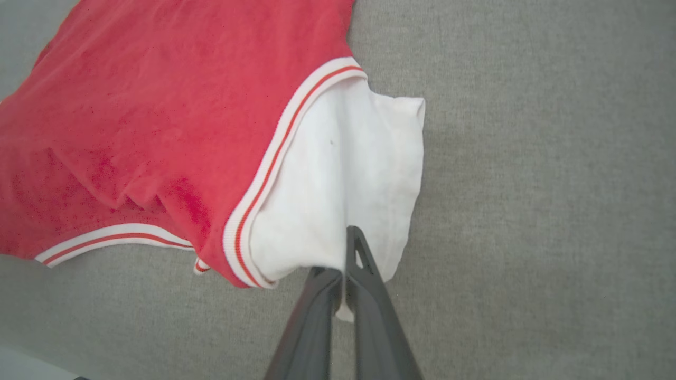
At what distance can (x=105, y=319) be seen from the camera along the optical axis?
0.189 m

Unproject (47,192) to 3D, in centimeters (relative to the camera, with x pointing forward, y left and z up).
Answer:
(20.7, 24.3, -0.3)

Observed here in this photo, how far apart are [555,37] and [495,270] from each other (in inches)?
6.30

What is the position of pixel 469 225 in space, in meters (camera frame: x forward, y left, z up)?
(0.151, -0.077, -0.021)

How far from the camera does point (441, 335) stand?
14.5 centimetres

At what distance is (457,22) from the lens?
0.592ft

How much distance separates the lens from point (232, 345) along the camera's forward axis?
0.548 ft

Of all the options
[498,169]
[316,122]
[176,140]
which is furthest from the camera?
[176,140]

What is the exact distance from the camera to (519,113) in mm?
156

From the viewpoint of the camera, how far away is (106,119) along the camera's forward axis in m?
0.213

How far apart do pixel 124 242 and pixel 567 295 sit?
29.2 centimetres

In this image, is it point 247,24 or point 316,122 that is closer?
point 316,122

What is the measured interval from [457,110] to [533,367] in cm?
15.2

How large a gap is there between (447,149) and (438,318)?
9.9cm

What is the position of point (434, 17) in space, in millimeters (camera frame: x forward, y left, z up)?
(184, -71, 124)

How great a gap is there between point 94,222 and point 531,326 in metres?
0.309

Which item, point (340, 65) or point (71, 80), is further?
point (71, 80)

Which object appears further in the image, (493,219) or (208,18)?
(208,18)

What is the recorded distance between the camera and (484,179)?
0.500ft

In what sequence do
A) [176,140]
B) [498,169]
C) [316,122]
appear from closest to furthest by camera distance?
[316,122] < [498,169] < [176,140]

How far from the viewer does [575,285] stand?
0.437 ft

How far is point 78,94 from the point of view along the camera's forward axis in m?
0.227

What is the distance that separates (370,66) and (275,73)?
66 mm
